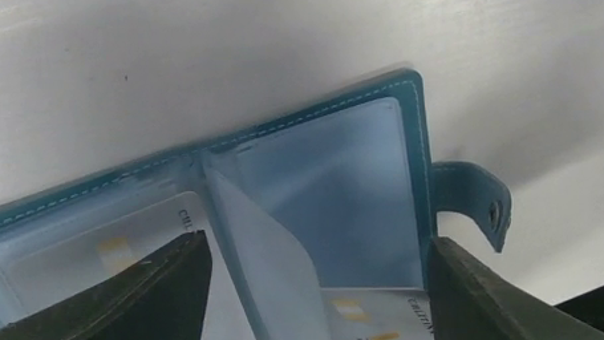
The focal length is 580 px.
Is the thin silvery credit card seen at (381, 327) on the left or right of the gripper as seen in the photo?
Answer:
Right.
